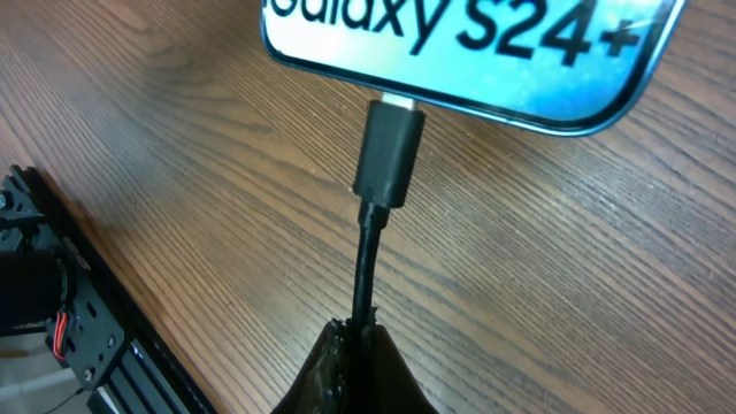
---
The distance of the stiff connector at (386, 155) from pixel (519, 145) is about 6.8 inches.
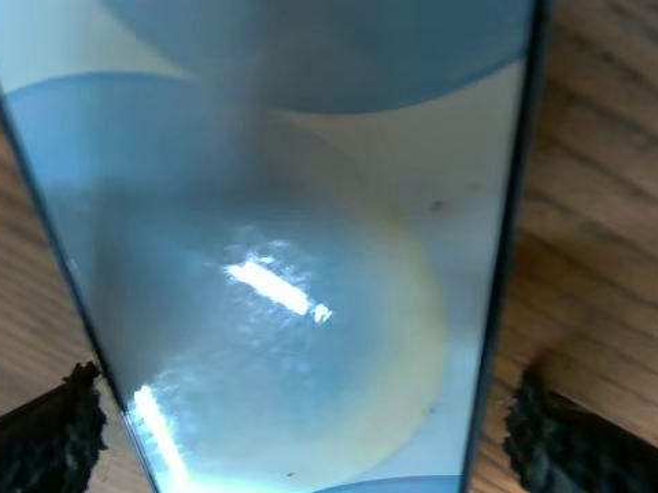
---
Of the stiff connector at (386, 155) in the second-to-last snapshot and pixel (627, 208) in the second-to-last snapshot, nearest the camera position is the stiff connector at (386, 155) in the second-to-last snapshot.
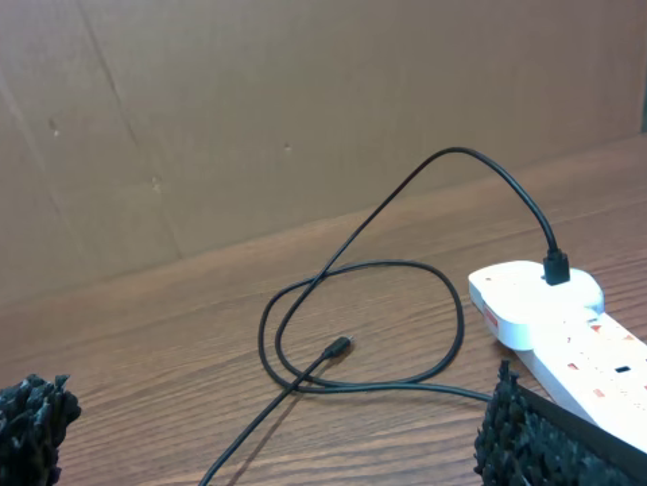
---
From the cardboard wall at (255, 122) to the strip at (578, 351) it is 17.3 inches.
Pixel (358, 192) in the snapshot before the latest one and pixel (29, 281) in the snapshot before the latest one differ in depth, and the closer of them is pixel (358, 192) in the snapshot before the latest one.
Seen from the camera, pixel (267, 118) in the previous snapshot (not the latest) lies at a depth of 2.5 inches.
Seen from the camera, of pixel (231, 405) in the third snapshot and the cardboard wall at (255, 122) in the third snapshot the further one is the cardboard wall at (255, 122) in the third snapshot.
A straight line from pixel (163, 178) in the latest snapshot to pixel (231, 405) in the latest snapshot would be 14.0 inches long.
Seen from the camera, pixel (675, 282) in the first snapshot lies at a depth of 7.5 inches.
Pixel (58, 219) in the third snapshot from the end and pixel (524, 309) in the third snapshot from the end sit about 16.9 inches from each other.
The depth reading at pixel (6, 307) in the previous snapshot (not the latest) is 3.6 inches.
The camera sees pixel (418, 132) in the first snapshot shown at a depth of 2.9 inches.
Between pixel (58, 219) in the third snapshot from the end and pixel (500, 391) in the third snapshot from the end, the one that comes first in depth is pixel (500, 391) in the third snapshot from the end.
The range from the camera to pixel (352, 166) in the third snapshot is 24.1 inches.
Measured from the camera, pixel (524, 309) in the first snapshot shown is 8.5 inches away.
